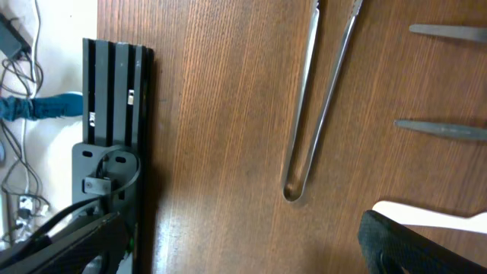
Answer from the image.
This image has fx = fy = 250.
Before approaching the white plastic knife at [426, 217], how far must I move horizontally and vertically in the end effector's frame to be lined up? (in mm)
right: 190 millimeters, down: 114 millimeters
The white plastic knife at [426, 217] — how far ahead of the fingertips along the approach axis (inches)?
4.8 inches
